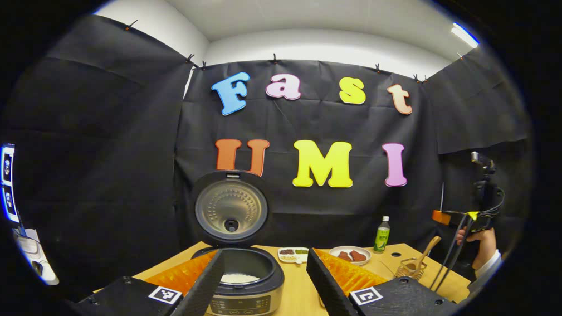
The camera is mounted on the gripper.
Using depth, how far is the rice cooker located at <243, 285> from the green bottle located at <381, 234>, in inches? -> 27.2 in
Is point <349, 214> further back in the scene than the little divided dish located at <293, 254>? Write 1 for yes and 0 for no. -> 1
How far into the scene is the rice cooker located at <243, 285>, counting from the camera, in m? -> 0.256 m
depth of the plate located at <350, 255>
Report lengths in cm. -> 63.6 cm
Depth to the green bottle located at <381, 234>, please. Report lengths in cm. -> 65.6 cm
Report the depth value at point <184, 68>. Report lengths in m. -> 0.982 m
